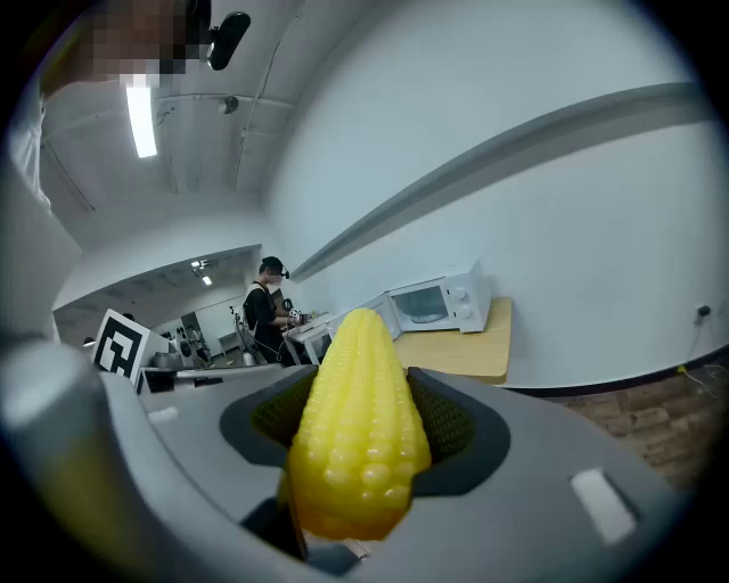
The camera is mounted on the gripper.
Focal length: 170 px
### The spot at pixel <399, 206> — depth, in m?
1.114 m

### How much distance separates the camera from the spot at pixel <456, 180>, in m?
0.804 m

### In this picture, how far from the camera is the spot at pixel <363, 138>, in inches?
36.7 in

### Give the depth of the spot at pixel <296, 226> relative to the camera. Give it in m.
1.884 m

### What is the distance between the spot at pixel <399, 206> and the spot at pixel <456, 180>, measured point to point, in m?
0.415 m

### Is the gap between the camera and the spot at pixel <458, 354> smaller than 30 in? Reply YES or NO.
YES

